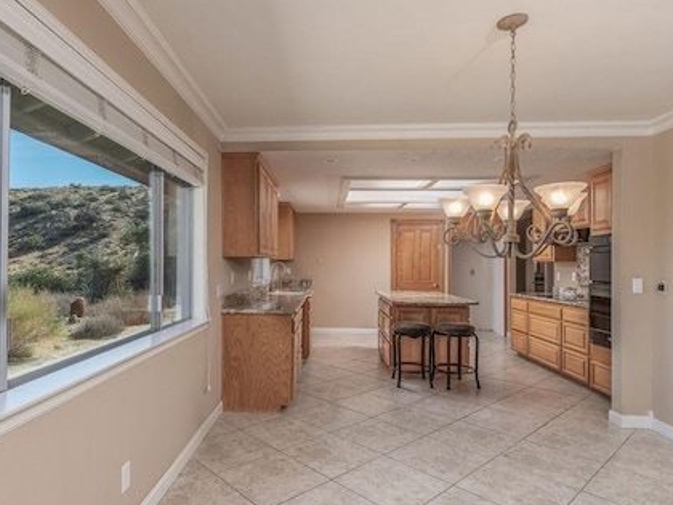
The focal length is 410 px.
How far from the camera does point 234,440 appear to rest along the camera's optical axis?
2858mm

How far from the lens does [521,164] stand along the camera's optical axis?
4023 mm

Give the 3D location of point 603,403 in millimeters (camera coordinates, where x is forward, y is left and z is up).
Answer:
(4015, -2486, -1431)

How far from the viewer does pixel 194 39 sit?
2.11 meters

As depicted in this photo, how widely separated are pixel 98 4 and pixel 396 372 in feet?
14.3

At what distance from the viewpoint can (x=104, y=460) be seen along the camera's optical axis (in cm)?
157

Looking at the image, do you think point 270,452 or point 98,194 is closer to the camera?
point 98,194

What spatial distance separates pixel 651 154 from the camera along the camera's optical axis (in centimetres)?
351

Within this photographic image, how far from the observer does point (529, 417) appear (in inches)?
140

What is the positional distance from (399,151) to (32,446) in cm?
317

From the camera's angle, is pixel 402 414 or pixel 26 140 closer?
pixel 26 140

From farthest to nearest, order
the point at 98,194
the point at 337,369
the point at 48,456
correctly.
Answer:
the point at 337,369
the point at 98,194
the point at 48,456

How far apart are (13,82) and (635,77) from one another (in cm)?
325

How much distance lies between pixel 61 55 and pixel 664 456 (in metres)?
4.11

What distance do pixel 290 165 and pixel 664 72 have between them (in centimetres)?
286

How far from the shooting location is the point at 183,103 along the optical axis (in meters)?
2.59

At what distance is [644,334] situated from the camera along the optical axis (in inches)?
136

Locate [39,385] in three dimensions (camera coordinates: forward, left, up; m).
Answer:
(1.29, 1.03, -0.46)

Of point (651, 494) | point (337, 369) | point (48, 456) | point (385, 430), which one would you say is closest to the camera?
point (48, 456)

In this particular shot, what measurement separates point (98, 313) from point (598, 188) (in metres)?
4.54

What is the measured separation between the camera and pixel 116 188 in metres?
2.08

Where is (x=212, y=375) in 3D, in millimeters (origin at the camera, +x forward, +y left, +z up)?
(3133, 1007, -991)
